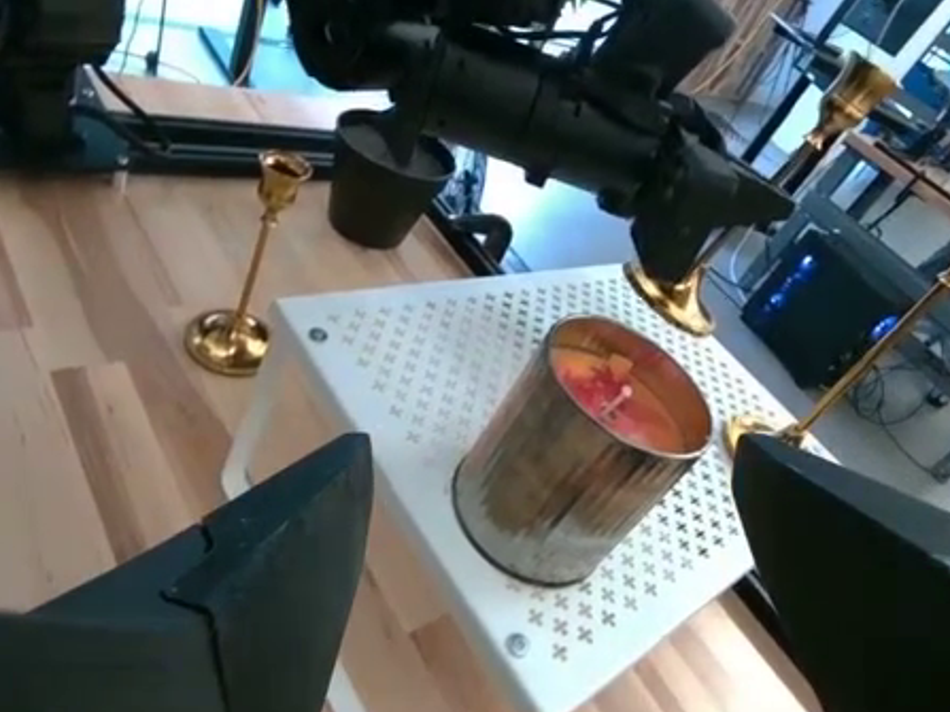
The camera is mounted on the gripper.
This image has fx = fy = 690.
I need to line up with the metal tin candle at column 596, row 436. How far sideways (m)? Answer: 0.02 metres to the right, roughly.
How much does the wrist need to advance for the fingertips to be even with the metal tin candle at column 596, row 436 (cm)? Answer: I'd say 12 centimetres.
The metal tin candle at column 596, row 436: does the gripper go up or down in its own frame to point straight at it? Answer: You'd move down.
